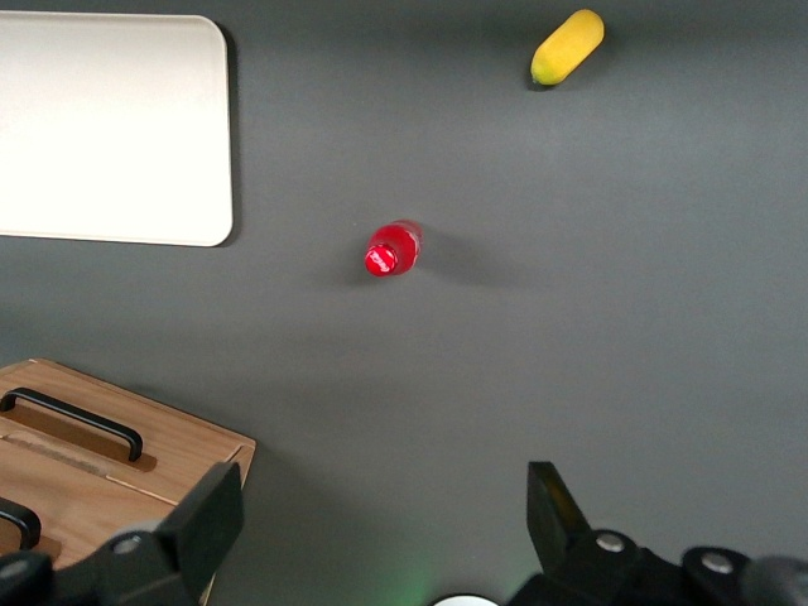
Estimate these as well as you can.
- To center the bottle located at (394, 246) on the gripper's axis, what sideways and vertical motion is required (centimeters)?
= 0.6 left, 6.7 up
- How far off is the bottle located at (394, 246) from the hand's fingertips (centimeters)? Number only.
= 30.0
